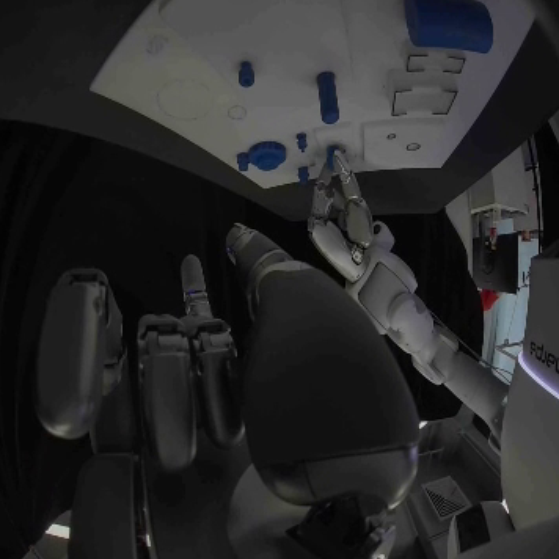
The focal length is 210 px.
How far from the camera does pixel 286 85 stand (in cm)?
17.2

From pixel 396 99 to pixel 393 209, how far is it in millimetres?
560

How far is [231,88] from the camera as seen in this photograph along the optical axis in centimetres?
18.4

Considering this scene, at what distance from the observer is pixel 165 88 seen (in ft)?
0.530

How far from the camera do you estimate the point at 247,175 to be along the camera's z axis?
1.335 ft

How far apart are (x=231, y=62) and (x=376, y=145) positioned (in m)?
0.240

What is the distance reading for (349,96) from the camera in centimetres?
20.2

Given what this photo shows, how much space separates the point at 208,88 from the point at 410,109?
0.214 meters

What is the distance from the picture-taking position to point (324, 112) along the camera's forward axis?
164 millimetres

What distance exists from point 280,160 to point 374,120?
0.152 m

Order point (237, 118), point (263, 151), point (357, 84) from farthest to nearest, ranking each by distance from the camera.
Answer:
point (263, 151), point (237, 118), point (357, 84)

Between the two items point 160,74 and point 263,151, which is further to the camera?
point 263,151

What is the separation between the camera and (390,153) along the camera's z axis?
0.305 meters

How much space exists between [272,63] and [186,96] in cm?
10.0

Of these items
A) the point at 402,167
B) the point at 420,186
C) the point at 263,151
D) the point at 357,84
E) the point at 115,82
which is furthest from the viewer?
the point at 420,186

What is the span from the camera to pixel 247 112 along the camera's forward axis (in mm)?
224

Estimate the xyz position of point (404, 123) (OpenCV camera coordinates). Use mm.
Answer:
(168, -163, 228)

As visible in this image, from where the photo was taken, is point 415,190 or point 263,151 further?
point 415,190

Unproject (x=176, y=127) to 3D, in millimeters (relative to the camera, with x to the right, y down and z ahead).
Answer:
(-127, -160, 226)

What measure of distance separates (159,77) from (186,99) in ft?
0.134

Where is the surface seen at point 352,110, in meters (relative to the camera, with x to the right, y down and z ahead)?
(0.094, -0.165, 0.225)

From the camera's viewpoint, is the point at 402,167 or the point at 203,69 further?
the point at 402,167

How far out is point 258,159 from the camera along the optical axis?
31.6 cm
